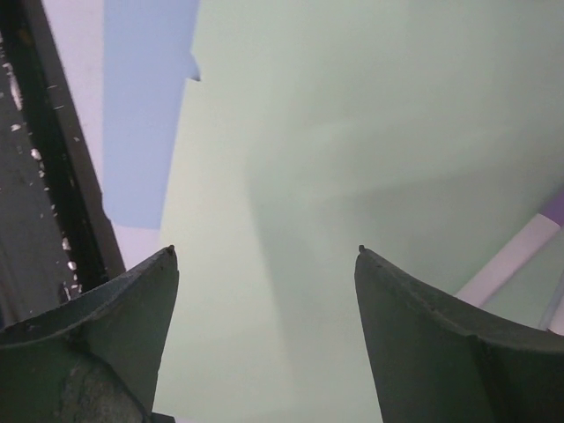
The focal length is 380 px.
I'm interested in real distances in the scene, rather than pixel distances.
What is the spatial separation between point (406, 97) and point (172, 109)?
122 mm

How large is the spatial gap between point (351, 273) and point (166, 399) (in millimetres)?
143

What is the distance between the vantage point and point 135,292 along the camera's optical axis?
0.097 meters

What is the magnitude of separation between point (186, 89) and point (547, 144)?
0.616ft

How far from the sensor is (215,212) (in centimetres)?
21.1

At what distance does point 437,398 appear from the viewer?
7.7 cm

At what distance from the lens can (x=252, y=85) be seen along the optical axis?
19.6 centimetres

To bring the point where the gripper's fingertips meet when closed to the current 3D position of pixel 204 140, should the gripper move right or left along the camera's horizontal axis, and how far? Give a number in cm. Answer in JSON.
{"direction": "left", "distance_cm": 3.5}

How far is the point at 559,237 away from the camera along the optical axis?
206 millimetres

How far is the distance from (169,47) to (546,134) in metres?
0.198

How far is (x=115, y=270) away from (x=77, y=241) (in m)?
0.028

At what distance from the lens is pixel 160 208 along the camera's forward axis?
0.213 meters

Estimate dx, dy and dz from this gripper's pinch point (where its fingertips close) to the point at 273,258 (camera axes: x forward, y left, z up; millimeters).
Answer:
(66, -2, -10)

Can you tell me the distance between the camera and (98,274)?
225 millimetres

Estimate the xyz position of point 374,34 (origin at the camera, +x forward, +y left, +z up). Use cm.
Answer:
(18.8, -4.6, 8.7)

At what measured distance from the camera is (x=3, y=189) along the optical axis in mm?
212

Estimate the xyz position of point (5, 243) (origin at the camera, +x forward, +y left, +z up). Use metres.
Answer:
(0.218, 0.164, -0.019)

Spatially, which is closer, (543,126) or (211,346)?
(543,126)

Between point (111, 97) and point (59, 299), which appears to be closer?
point (111, 97)

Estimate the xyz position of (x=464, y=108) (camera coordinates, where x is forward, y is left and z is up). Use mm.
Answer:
(194, -92, 52)

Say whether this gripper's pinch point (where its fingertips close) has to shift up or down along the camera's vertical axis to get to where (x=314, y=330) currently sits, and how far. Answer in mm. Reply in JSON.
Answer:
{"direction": "down", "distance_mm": 53}

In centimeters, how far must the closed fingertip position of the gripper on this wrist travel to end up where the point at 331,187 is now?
7.2

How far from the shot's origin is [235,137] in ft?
0.663

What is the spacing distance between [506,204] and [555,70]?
0.069m
